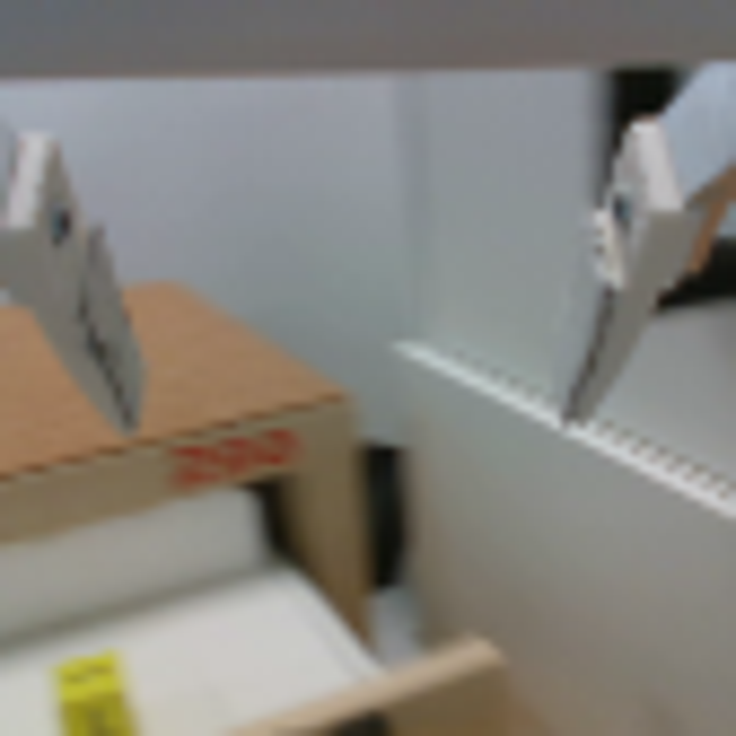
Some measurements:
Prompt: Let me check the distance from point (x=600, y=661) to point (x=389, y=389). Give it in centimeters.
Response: Looks like 42.9 cm.

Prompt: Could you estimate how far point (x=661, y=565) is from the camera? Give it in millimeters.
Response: Approximately 472 mm.

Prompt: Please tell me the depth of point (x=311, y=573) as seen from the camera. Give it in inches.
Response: Point (x=311, y=573) sits about 24.3 in away.

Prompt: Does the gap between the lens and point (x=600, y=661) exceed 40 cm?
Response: yes

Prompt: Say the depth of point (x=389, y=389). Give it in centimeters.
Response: Close to 91.7 cm.

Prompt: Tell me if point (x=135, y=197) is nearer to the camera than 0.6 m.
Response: no

